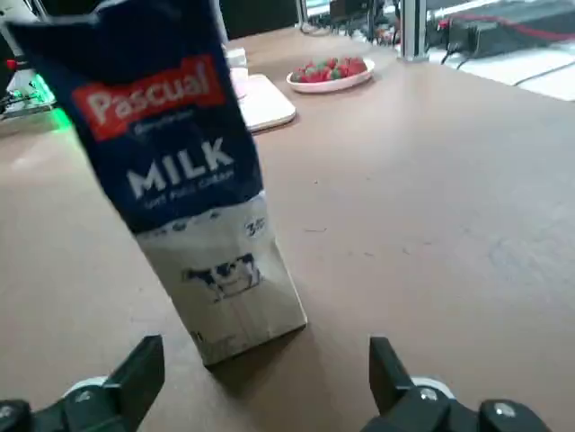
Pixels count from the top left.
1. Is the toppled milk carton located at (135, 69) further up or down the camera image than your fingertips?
Up
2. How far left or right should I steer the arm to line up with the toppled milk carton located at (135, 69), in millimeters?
Left: 50 millimetres
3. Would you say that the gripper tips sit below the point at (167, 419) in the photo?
No
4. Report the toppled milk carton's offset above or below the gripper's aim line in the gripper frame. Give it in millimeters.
Up: 113 millimetres
